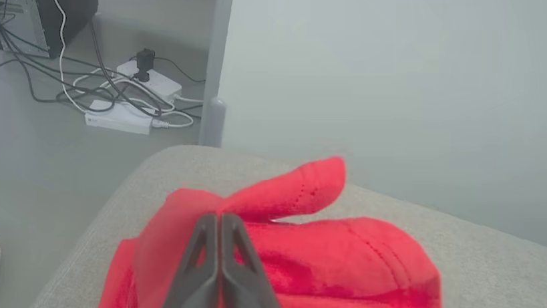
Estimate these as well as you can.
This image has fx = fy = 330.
### What's nearer the camera in this picture, the spot at pixel column 465, row 273 or the spot at pixel column 387, row 95?
spot at pixel column 465, row 273

### What depth would a depth sensor at the camera report for the spot at pixel column 415, row 5 (meters)?
0.546

### Nearer to camera: the spot at pixel column 502, row 293, or the spot at pixel column 216, row 89?
spot at pixel column 502, row 293

